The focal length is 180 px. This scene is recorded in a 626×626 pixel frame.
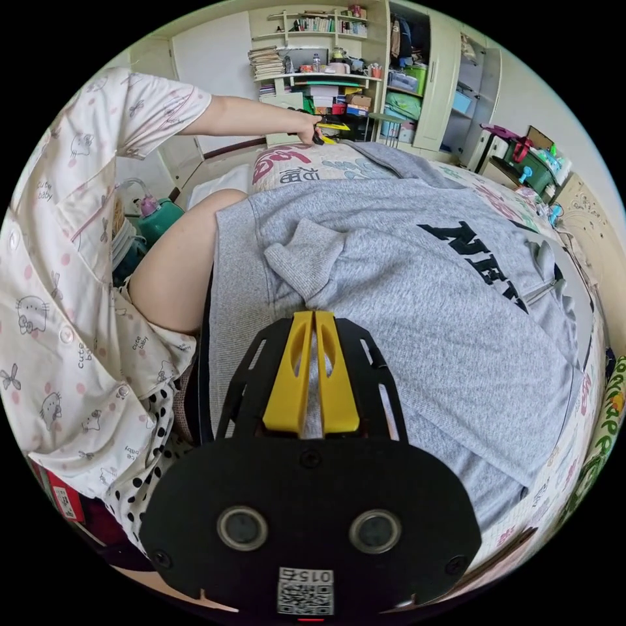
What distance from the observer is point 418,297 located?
0.17 meters

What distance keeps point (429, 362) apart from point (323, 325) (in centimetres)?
11.0

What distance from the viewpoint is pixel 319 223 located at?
0.705ft

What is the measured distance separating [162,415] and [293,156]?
0.56m

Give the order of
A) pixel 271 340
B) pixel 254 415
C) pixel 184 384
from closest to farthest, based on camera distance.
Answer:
1. pixel 254 415
2. pixel 271 340
3. pixel 184 384

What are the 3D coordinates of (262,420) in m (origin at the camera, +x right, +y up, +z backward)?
(-0.018, -0.038, -0.061)

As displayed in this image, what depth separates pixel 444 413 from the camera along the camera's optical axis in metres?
0.12

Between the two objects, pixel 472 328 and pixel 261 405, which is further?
pixel 472 328

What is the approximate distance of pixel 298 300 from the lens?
0.17m

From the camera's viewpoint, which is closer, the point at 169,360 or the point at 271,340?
the point at 271,340

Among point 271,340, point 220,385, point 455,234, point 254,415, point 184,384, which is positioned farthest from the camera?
point 184,384

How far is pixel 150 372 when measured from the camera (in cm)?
20.8

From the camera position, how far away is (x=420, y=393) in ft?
0.43

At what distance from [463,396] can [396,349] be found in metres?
0.09

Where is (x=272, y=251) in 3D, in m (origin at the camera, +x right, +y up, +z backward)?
(-0.040, 0.068, -0.180)

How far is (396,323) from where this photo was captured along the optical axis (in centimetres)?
15.7

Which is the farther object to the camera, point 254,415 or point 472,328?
point 472,328

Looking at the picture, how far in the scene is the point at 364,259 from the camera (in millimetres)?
181

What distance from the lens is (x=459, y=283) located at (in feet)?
0.56

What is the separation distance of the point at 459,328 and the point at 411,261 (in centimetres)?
8.8

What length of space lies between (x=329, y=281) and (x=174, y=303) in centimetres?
24.4

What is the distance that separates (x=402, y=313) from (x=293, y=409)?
13.8 cm

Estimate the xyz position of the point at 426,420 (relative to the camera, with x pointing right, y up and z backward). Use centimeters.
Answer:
(9.6, -8.6, -12.3)
